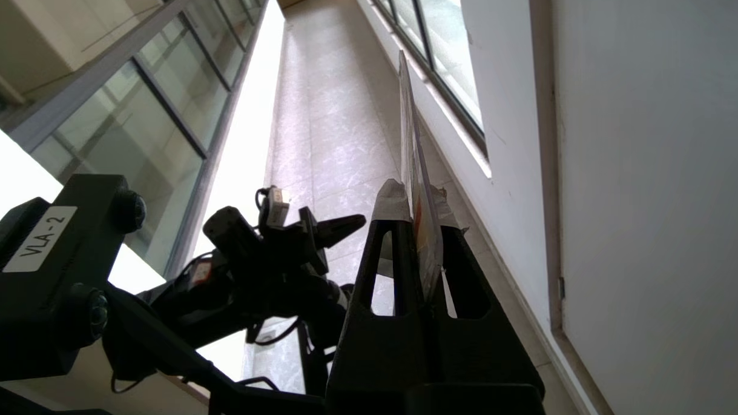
1. Give me the range from the camera to the surface at (646,194). [cm] Format: JSON
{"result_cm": 56.3}
2. Depth estimate for the surface at (28,229), please. [cm] Format: JSON
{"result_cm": 15.6}
3. Checking: how far is the surface at (519,232) from my camera right now? [cm] Format: JSON
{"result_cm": 125.5}
4. Work out how far the surface at (461,192) is from the camera's viewpoint. [cm] Format: JSON
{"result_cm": 216.8}
5. Find the distance between the surface at (461,192) and the surface at (519,232). [cm] Format: JSON
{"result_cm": 92.9}
6. What's the range from the camera to the surface at (569,36)? [cm] Format: JSON
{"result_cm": 62.3}
7. depth check: the surface at (733,19) vs the surface at (683,100), which is farther
Format: JSON
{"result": "surface at (683,100)"}
